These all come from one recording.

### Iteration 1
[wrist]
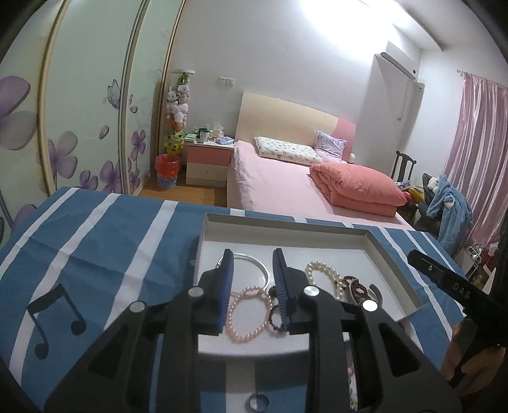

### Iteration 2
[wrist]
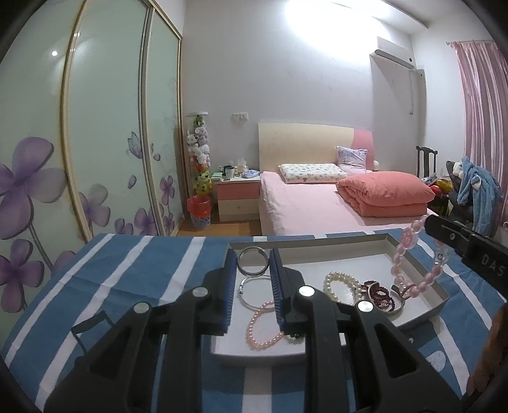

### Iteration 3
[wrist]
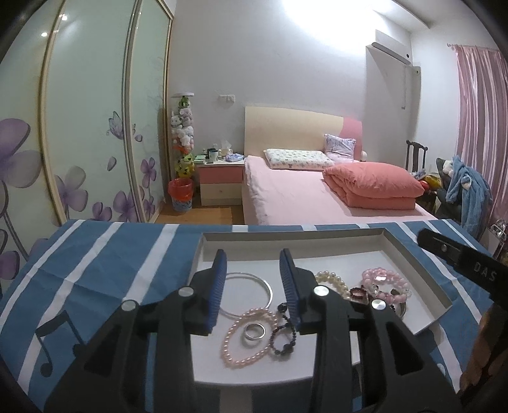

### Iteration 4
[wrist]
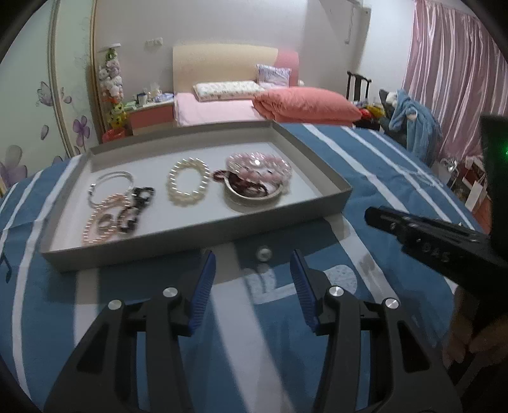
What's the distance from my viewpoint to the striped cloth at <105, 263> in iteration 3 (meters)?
0.23 metres
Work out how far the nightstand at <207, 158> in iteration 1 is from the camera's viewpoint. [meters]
1.85 metres
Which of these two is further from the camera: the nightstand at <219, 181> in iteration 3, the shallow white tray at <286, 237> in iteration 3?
the nightstand
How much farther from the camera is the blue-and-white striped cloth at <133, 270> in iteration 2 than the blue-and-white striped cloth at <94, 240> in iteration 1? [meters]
0.08 metres
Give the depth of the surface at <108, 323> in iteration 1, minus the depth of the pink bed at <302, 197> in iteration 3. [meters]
-1.12 metres
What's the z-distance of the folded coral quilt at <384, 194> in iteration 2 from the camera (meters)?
1.06 metres
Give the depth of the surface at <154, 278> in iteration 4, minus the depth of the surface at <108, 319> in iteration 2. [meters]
-0.05 metres
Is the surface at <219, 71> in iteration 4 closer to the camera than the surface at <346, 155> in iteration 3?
yes
